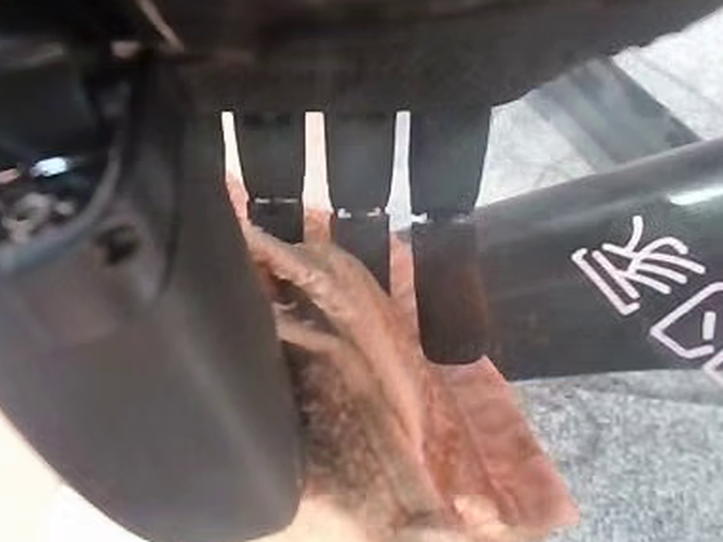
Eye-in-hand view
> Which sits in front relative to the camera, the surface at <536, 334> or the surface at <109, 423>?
the surface at <109, 423>
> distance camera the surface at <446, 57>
2.6in
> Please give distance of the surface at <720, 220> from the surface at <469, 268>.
3.2in
